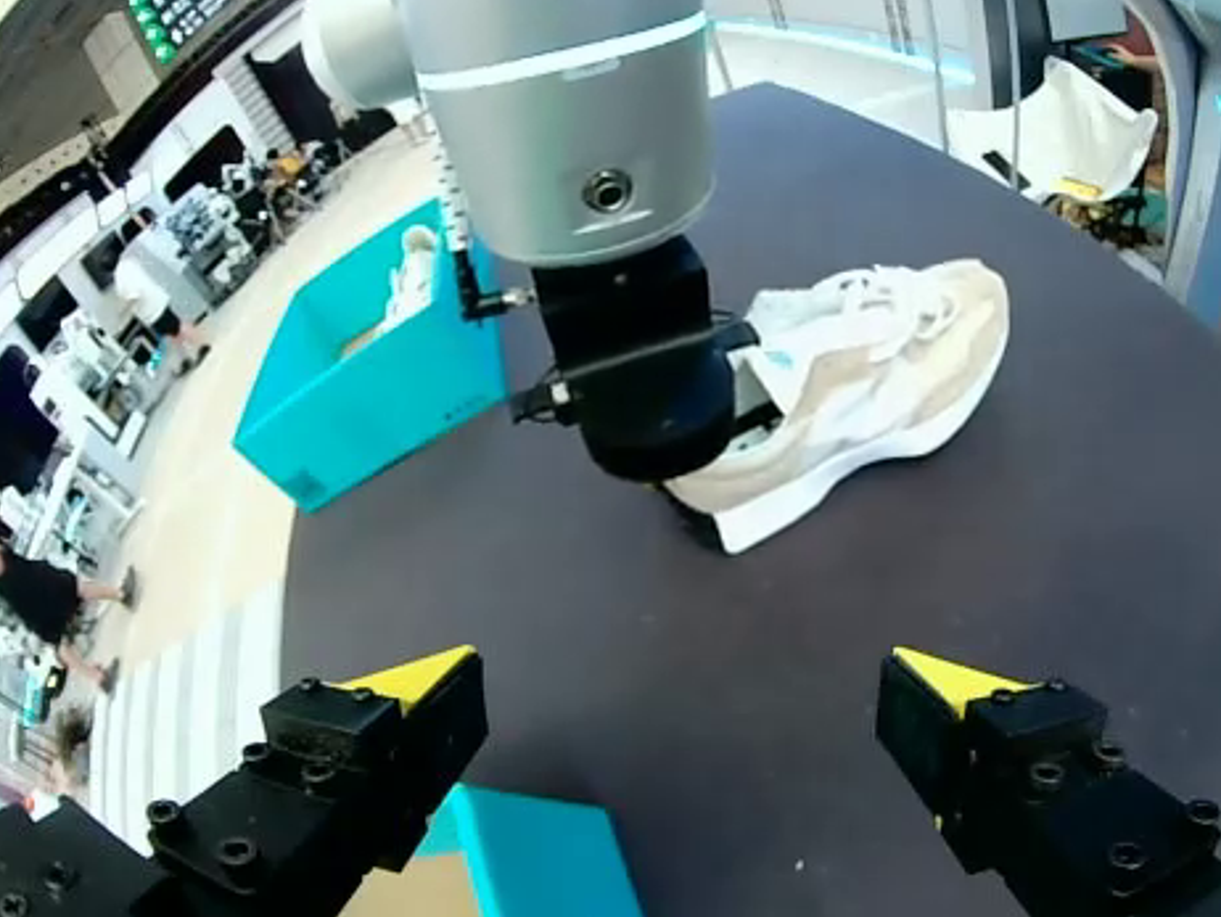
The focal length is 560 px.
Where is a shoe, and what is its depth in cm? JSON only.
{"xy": [876, 366], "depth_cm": 33.7}
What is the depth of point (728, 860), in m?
0.26
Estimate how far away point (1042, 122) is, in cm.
118.2
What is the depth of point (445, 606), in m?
0.43
